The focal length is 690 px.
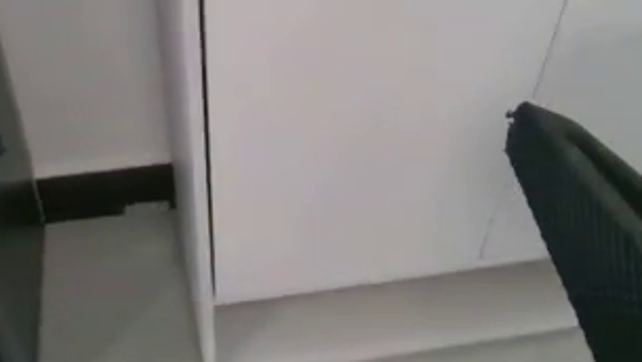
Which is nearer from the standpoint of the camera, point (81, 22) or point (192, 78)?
point (192, 78)

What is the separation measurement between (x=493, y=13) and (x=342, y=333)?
0.342 meters

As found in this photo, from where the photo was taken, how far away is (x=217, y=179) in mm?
449

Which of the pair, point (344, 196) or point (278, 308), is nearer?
point (344, 196)

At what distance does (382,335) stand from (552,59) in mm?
306

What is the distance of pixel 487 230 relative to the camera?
1.813 ft

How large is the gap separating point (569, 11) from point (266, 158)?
201 millimetres

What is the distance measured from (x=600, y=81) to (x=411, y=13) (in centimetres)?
15.6

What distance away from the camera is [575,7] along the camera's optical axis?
17.03 inches

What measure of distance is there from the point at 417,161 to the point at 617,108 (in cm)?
14.2

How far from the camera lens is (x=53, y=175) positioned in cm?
69.7

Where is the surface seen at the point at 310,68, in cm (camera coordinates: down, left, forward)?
(-6.6, 0.7, 40.9)

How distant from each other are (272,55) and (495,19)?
0.436 ft

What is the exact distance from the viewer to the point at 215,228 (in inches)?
18.83

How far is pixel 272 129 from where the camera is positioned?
432 mm

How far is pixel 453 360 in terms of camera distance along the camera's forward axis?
666 mm

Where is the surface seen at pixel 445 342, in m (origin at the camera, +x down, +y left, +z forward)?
(0.145, -0.108, 0.657)

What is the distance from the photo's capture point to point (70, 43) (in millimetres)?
607

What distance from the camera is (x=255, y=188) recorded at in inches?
18.20

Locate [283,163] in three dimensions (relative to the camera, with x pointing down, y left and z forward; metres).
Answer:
(-0.012, 0.026, 0.452)
